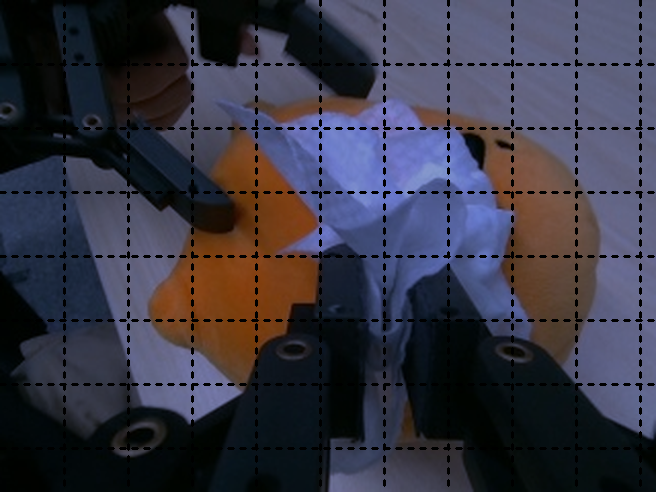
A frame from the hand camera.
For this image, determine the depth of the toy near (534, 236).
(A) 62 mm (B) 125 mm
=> (B) 125 mm
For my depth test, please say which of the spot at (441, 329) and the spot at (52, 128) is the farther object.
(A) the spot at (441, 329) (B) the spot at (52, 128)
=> (B) the spot at (52, 128)
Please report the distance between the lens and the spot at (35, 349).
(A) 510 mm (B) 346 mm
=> (B) 346 mm
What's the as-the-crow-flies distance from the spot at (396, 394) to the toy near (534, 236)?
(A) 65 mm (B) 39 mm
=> (A) 65 mm
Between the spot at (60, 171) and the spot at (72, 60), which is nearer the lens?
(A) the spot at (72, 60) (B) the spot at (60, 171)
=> (A) the spot at (72, 60)
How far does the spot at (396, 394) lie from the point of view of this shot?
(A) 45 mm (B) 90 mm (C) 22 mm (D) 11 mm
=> (B) 90 mm
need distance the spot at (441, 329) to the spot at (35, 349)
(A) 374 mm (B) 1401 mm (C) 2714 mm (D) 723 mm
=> (A) 374 mm
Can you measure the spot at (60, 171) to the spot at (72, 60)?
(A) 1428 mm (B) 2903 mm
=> (A) 1428 mm
